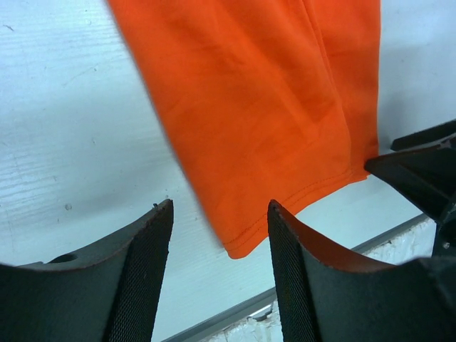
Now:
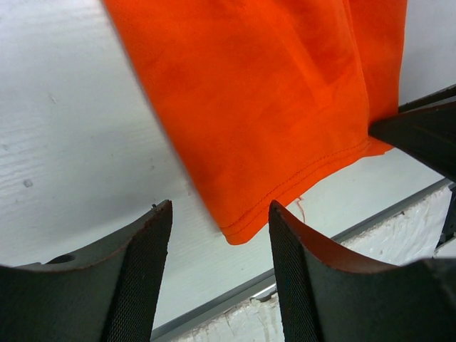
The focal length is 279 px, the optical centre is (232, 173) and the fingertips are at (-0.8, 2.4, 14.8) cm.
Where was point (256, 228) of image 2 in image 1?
[255, 242]
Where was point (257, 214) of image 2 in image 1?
[255, 232]
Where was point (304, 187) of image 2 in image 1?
[296, 209]
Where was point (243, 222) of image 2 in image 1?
[243, 238]
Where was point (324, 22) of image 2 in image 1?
[308, 75]
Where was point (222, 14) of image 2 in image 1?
[226, 70]
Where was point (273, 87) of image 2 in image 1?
[268, 126]
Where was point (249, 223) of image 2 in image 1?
[248, 238]
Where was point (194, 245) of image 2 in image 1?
[198, 264]
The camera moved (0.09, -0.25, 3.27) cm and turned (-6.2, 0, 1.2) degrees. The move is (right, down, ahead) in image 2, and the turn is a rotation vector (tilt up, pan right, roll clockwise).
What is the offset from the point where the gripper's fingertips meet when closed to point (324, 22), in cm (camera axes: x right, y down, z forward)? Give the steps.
In image 1: (308, 75)
Lens distortion: too large to triangulate
Depth by eye: about 17.2 cm
Right of the camera = (x - centre x) * depth / focal length = (324 - 232) * 17.2 / 279 = 5.7 cm
Down from the camera = (y - centre y) * depth / focal length = (22 - 173) * 17.2 / 279 = -9.3 cm
Offset = (right, down, depth) - fingertips = (5.7, -9.3, 17.2) - (-0.8, 2.4, 14.8) = (6.5, -11.7, 2.4) cm
Between the fingers? no
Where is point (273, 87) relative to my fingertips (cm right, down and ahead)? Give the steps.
In image 1: (268, 126)
Lens distortion: small
Without the rotation = (268, 126) rotated by (6.2, 0, -1.2) degrees = (268, 93)
Shift in y = 93 - 87 = 6 px, too small to triangulate
Depth by eye: about 18.0 cm
Right of the camera = (x - centre x) * depth / focal length = (273 - 232) * 18.0 / 279 = 2.6 cm
Down from the camera = (y - centre y) * depth / focal length = (87 - 173) * 18.0 / 279 = -5.5 cm
Offset = (right, down, depth) - fingertips = (2.6, -5.5, 18.0) - (-0.8, 2.4, 14.8) = (3.4, -7.9, 3.2) cm
Between the fingers? no
